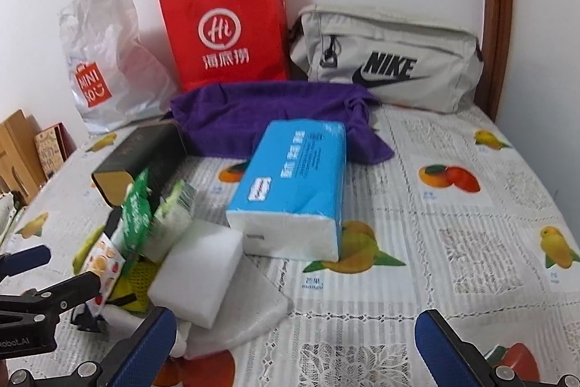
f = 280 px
**If this photo were rotated 180 degrees, which would then sit nearer the top edge, the white foam block at (x=191, y=282) or the blue tissue pack?**
The white foam block.

**Is the grey Nike bag at (x=410, y=62) neither left of the centre nor in the exact middle of the photo?**
Yes.

**Suppose two copies of the white Miniso bag at (x=119, y=84) slid sideways at the same speed in opposite directions. Which way, right or left, is the one that exits the photo last going?**
Right.

